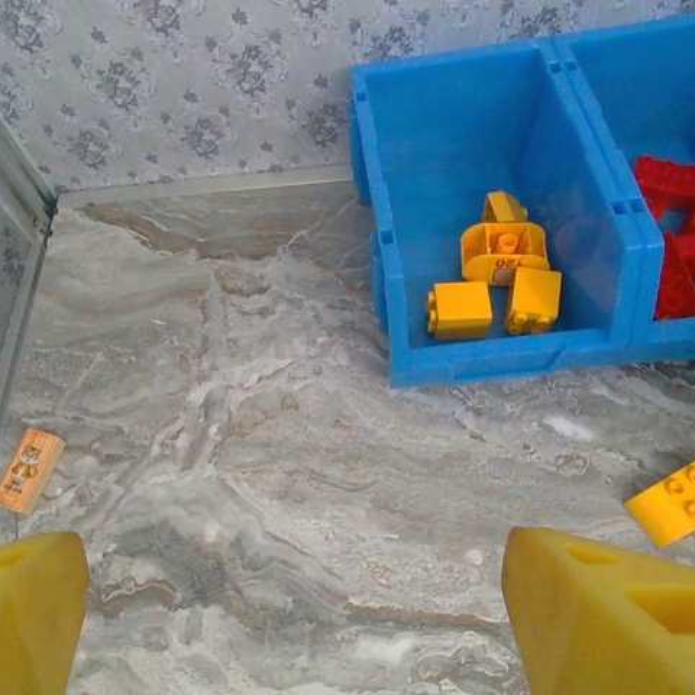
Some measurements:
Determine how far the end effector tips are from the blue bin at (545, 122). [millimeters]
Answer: From the fingertips, the distance to the blue bin at (545, 122) comes to 439 millimetres.
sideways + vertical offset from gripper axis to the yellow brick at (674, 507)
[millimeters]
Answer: Aligning the claw with the yellow brick at (674, 507) in the gripper frame takes 238 millimetres to the right and 167 millimetres down.
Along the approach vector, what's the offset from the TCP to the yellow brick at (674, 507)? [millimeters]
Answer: Measured along the approach axis, the fingertips are short of the yellow brick at (674, 507) by 206 millimetres.
